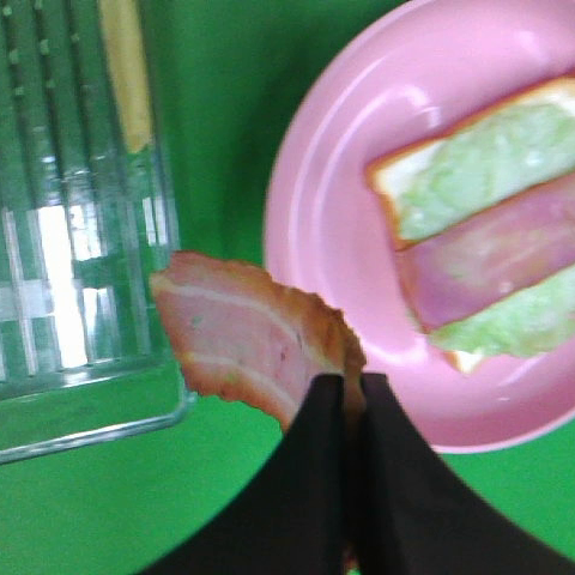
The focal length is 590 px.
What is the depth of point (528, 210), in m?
0.263
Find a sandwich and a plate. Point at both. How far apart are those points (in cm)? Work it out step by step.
Sandwich: at (516, 210), depth ≈ 26.2 cm
Plate: at (434, 60), depth ≈ 26.2 cm
Difference across the image ≈ 7.6 cm
Depth difference = 26.2 - 26.2 = 0.0 cm
Total distance = √(difference across the image² + depth difference²) = √(7.6² + 0.0²) = 7.6 cm
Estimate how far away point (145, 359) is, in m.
0.255
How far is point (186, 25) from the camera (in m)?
0.240
